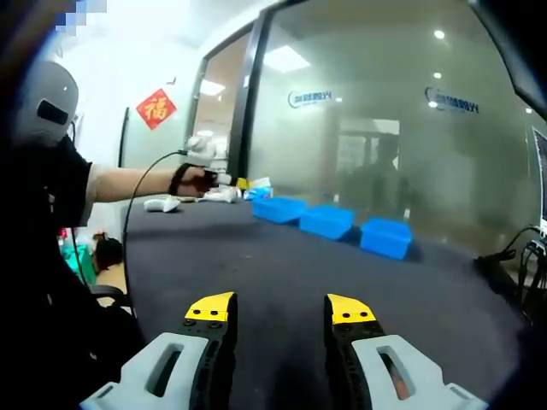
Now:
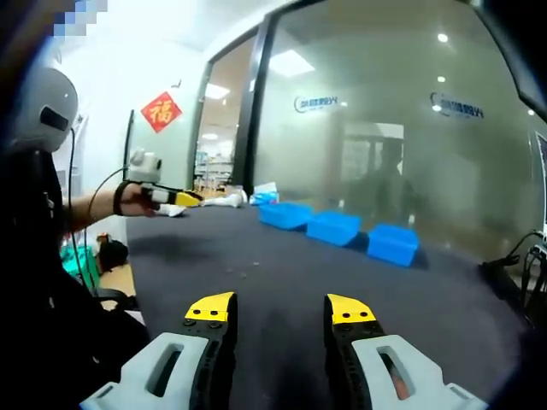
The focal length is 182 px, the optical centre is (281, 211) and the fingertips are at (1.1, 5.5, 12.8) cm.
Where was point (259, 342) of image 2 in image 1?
[258, 339]
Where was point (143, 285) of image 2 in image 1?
[140, 282]
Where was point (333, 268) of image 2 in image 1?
[327, 262]
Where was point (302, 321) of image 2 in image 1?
[298, 316]
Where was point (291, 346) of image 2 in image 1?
[290, 344]
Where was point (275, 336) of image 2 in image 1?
[274, 333]
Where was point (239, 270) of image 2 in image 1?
[232, 263]
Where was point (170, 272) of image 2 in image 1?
[166, 268]
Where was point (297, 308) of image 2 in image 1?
[293, 302]
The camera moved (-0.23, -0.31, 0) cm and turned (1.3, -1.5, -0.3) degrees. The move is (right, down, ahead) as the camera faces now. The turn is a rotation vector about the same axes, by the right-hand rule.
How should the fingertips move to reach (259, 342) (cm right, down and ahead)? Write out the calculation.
Match in image 1: (258, 339)
Lens distortion: too large to triangulate
Estimated depth ≈ 14.3 cm
Right of the camera ≈ -2.2 cm
Down from the camera ≈ 12.8 cm
Offset = (right, down, depth) − fingertips = (-2.2, 12.8, 14.3) − (1.1, 5.5, 12.8) = (-3.3, 7.3, 1.5) cm
Between the fingers? no
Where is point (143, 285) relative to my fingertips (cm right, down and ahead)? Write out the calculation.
Match in image 1: (140, 282)
Lens distortion: too large to triangulate
Estimated depth ≈ 18.2 cm
Right of the camera ≈ -19.3 cm
Down from the camera ≈ 10.4 cm
Offset = (right, down, depth) − fingertips = (-19.3, 10.4, 18.2) − (1.1, 5.5, 12.8) = (-20.4, 4.9, 5.4) cm
Between the fingers? no
